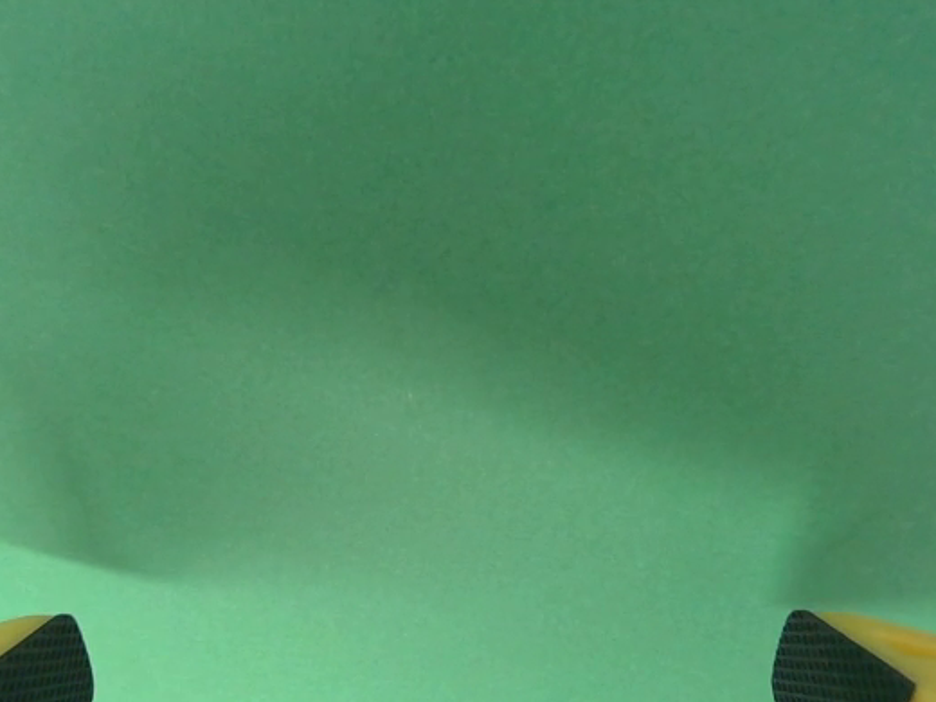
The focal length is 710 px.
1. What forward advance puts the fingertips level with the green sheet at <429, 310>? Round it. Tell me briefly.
Still 1 centimetre.
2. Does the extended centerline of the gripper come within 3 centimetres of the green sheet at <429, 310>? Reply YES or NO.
NO
